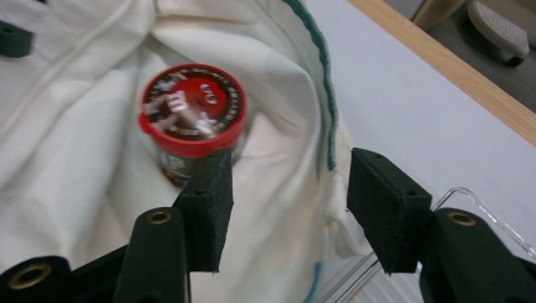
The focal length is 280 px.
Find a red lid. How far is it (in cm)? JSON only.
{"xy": [192, 115], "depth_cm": 16.0}
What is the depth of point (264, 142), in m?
0.214
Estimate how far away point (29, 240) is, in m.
0.162
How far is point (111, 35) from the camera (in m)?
0.224
